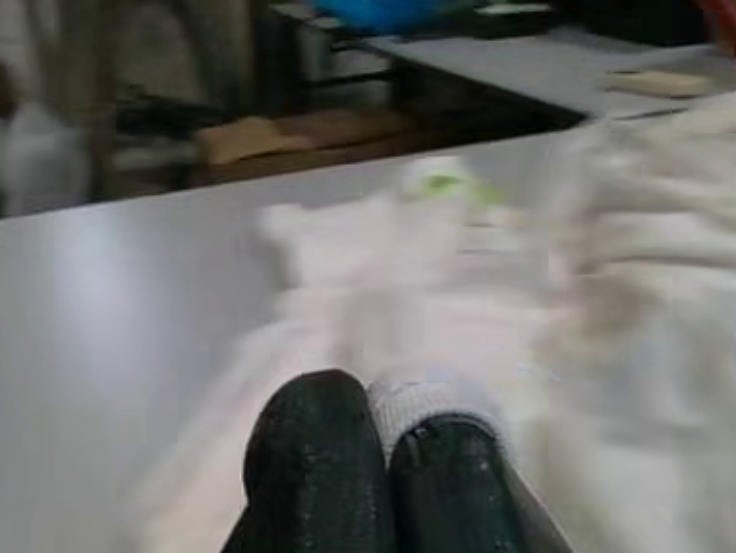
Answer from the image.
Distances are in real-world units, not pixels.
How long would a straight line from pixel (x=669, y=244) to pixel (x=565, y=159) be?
10.0 cm.
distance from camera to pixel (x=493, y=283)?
36.4 cm.
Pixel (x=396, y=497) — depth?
7.3 cm.
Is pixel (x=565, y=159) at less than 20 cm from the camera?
Nope.
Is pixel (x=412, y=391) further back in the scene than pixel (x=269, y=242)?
Nope.
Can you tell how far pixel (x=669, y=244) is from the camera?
35.8 cm.
